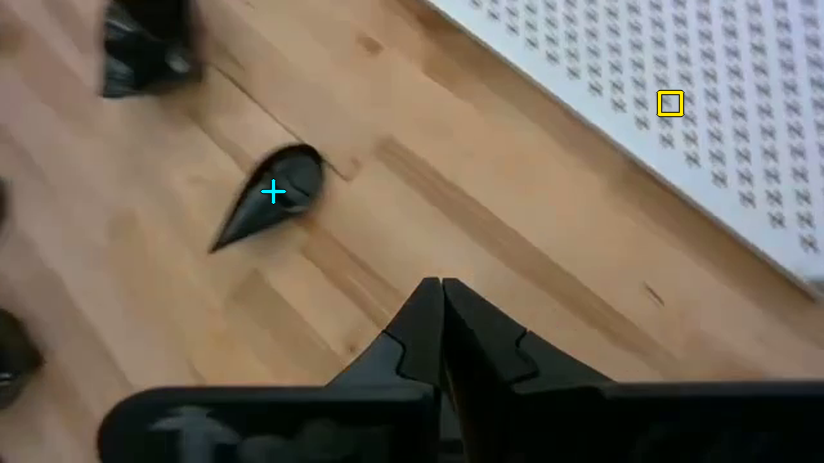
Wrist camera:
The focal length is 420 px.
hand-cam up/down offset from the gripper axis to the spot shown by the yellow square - Up by 0.04m.
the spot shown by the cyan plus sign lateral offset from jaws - Left by 0.10m.
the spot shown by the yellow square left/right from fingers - Right by 0.13m.
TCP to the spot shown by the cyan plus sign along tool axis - 0.17m.
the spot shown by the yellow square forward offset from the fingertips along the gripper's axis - 0.14m.
